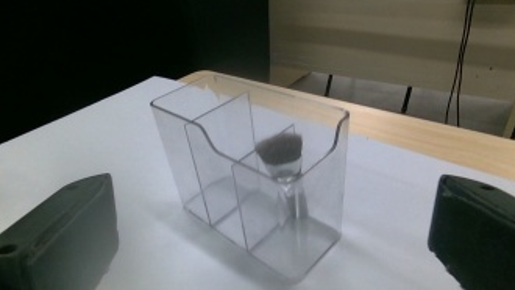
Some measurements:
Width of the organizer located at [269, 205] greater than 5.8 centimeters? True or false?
true
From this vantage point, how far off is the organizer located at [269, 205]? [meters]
0.191 meters
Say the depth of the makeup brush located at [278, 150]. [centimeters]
15.0 centimeters
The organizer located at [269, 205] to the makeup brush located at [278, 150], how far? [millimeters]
50 millimeters
